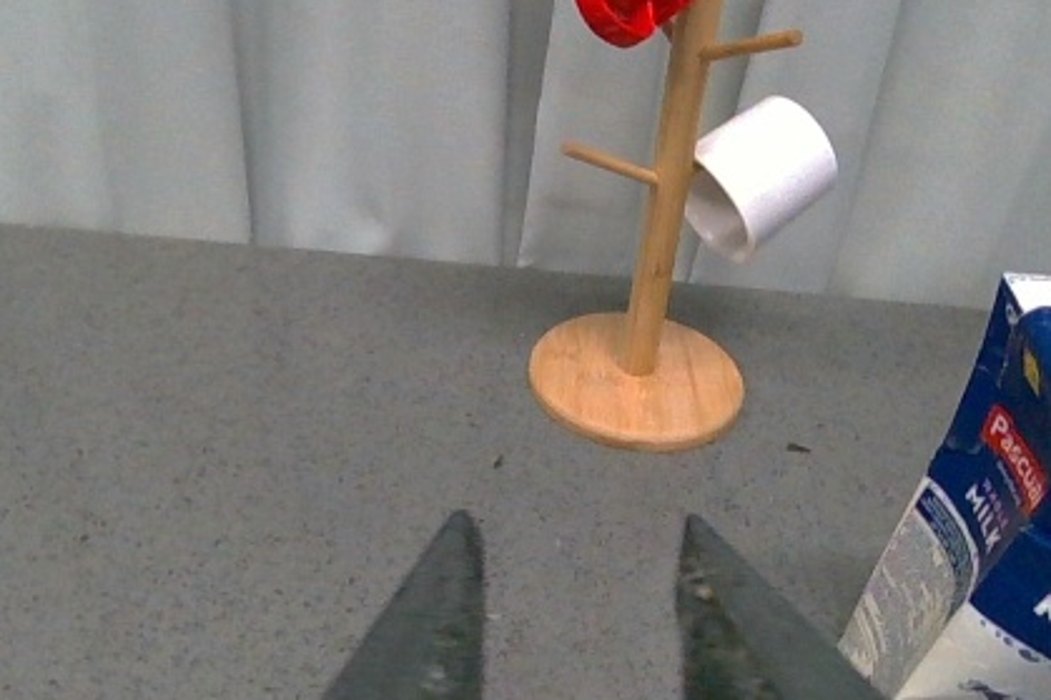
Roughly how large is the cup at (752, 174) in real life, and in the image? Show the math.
Actual span ≈ 9.1 cm
Opposite edges: (693, 224), (816, 121)
Apparent span = sqrt((816 - 693)^2 + (224 - 121)^2) = 160 px
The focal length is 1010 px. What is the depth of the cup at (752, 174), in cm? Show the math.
Distance = focal length * actual span / apparent span = 1010 * 9.1 / 160 = 57.4 cm
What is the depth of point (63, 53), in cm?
67.6
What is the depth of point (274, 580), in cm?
46.7
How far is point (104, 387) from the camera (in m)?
0.59
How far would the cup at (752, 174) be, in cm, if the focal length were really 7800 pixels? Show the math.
Distance = focal length * actual span / apparent span = 7800 * 9.1 / 160 = 443.6 cm
